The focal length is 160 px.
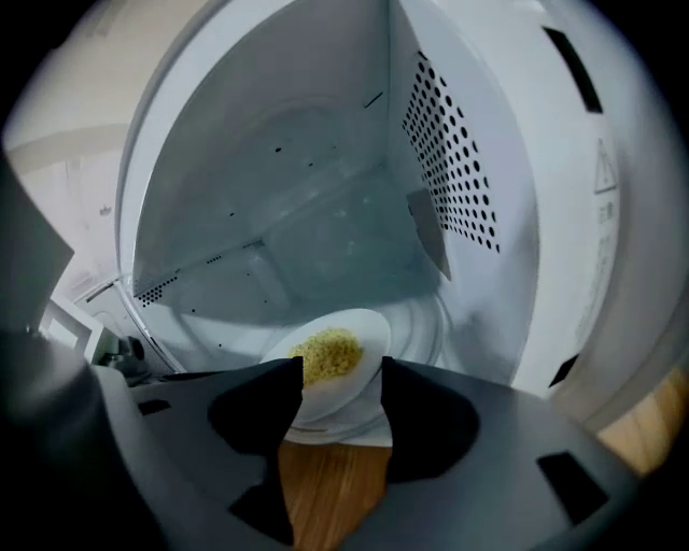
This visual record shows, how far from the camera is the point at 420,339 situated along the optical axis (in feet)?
0.43

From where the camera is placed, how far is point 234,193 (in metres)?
0.14

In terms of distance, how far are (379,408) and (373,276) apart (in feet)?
0.74

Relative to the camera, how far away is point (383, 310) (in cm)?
18.6

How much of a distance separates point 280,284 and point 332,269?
122 mm

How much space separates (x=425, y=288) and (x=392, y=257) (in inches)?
4.02

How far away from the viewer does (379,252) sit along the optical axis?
0.28 meters

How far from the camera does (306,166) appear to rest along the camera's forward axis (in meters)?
0.15

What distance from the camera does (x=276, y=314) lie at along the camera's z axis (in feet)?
1.03

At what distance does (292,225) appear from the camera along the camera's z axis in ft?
0.96

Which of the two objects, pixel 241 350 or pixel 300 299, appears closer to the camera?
pixel 241 350

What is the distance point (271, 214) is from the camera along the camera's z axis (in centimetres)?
24.2

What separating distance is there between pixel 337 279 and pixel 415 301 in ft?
0.58

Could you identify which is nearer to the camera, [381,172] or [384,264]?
[381,172]

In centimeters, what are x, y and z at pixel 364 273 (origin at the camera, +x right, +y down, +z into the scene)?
(3.9, -1.0, 30.5)

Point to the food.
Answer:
(324,353)

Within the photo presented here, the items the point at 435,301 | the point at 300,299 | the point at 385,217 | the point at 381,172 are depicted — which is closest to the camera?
the point at 435,301

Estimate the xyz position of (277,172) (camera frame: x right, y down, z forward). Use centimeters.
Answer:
(-6.8, -10.9, 14.1)
